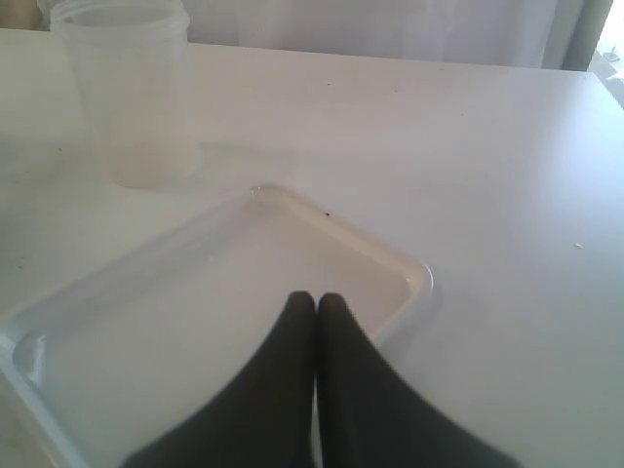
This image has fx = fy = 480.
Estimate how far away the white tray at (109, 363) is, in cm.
27.9
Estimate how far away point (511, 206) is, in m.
0.394
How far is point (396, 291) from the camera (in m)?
0.311
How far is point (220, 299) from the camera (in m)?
0.301
